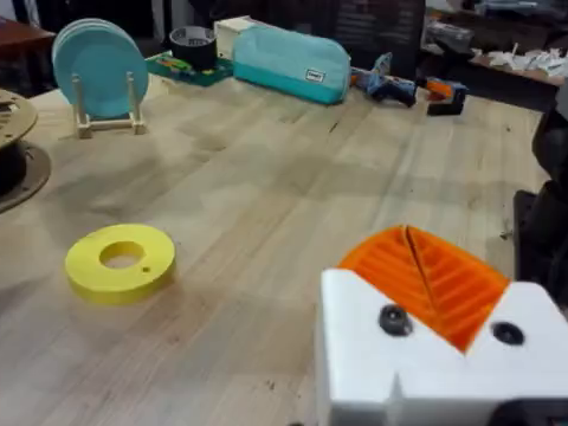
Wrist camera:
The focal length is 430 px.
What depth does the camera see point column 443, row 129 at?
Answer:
Roughly 0.731m.
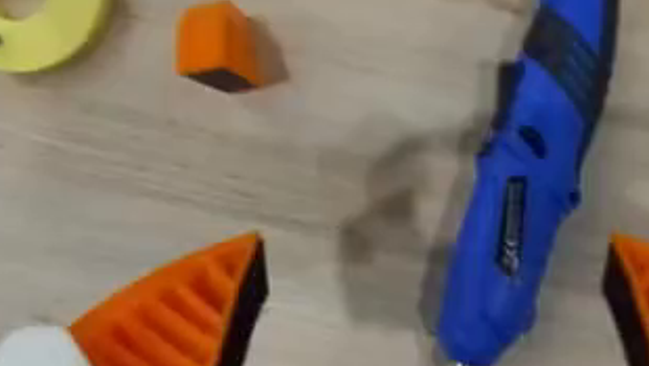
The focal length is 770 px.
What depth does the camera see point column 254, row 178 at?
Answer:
Roughly 0.418m.
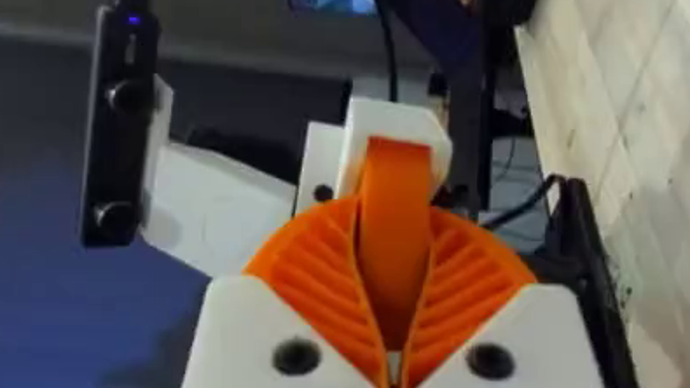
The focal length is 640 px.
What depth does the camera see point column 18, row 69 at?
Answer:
Roughly 2.898m.
